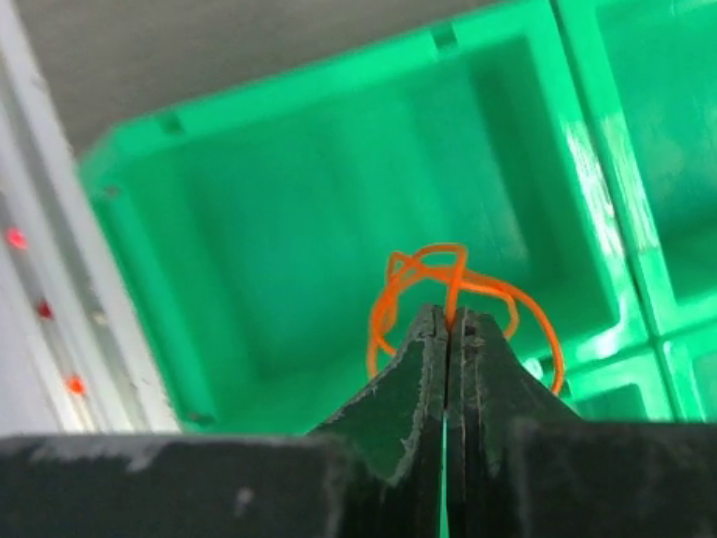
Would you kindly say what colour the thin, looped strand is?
The looped strand is orange.

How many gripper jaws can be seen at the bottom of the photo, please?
Two jaws

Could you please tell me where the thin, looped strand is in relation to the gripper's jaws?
Between the jaw tips

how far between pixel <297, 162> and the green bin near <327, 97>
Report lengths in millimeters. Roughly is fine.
83 mm

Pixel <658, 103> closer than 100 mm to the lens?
No

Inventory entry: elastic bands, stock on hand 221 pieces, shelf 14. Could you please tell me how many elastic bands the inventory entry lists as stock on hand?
The entry lists 221 pieces in stock.

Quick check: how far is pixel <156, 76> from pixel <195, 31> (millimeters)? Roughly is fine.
25 mm

